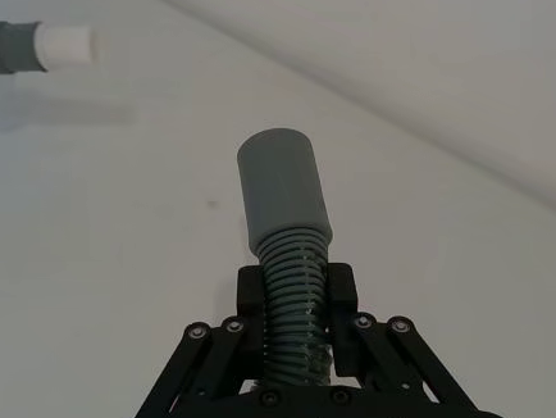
farther item, pixel <441, 341> vs pixel <60, 127>: pixel <60, 127>
farther item, pixel <130, 272> vs pixel <115, 53>: pixel <115, 53>
farther item, pixel <263, 398> vs pixel <18, 348>: pixel <18, 348>
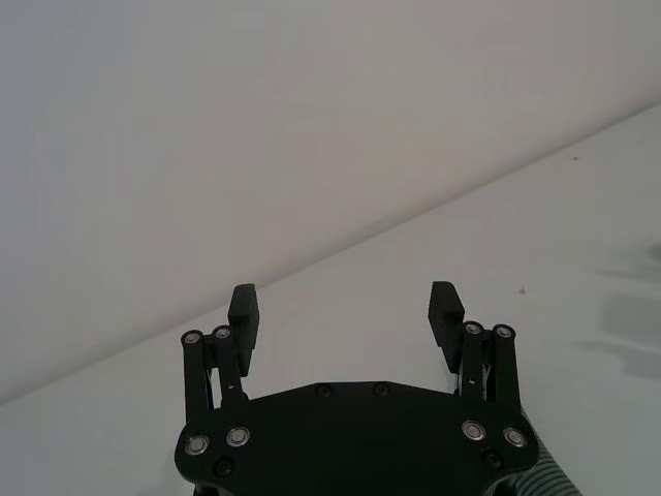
farther item, pixel <611, 32> vs pixel <263, 208>: pixel <611, 32>
farther item, pixel <434, 110> vs pixel <584, 276>: pixel <434, 110>
farther item, pixel <596, 412> vs pixel <88, 84>: pixel <88, 84>
